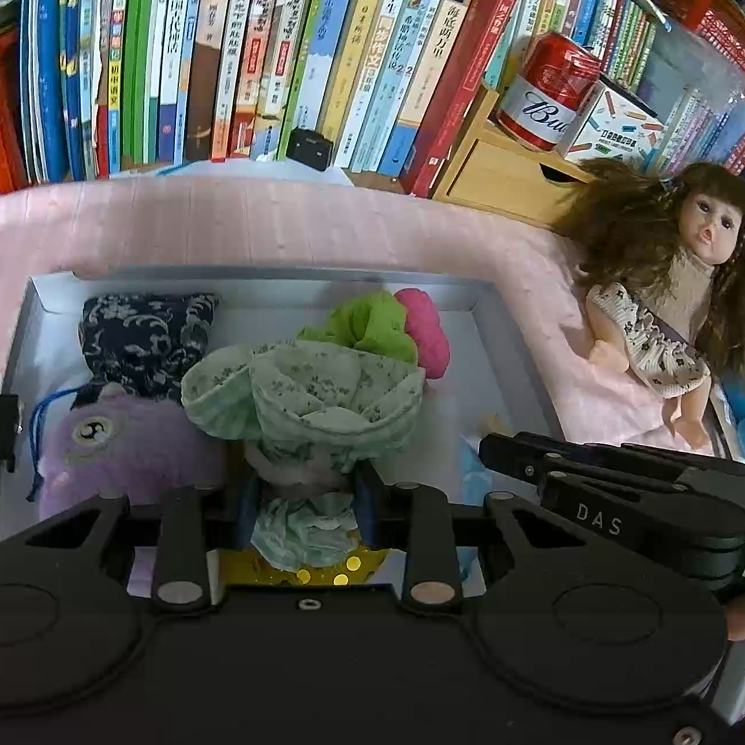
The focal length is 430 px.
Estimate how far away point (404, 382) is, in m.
0.143
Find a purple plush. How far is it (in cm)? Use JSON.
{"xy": [122, 445], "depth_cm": 13.3}
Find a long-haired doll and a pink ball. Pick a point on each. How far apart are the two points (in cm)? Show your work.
Long-haired doll: at (670, 300), depth ≈ 29.3 cm
Pink ball: at (427, 335), depth ≈ 20.6 cm
Difference across the image ≈ 28.1 cm
Depth difference = 29.3 - 20.6 = 8.7 cm
Distance = √(difference across the image² + depth difference²) = √(28.1² + 8.7²) = 29.4 cm
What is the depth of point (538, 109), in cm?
28.6
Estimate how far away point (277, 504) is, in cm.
13.1
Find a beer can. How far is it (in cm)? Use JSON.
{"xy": [549, 93], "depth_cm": 26.9}
